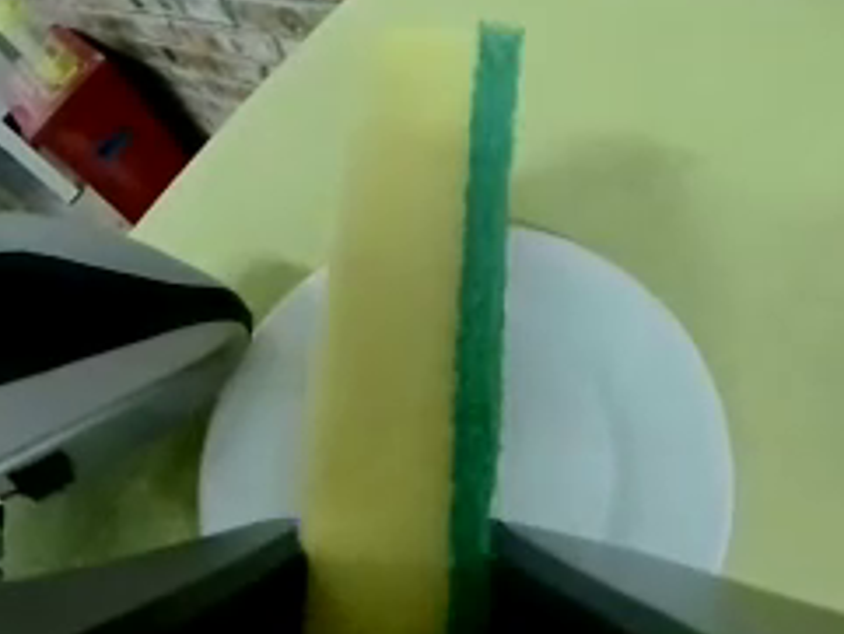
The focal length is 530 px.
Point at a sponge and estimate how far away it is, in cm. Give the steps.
Location: (400, 446)
Endpoints: (313, 388), (499, 399)
Size in pixels = sqrt((499 - 313)^2 + (399 - 388)^2) = 186 px
Actual size: about 3.4 cm
Depth = focal length * actual size / size in pixels = 530 * 3.4 / 186 = 9.7 cm
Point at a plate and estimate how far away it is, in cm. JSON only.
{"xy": [611, 432], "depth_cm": 14.0}
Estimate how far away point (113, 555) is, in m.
0.160
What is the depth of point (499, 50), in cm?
12.1
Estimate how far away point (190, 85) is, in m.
0.863
